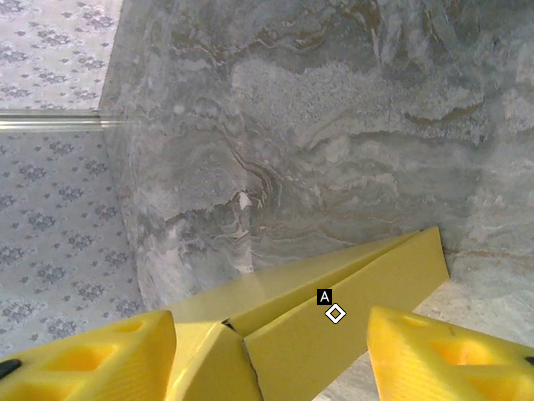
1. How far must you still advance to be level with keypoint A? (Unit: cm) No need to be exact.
3cm
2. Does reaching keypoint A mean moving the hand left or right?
Right
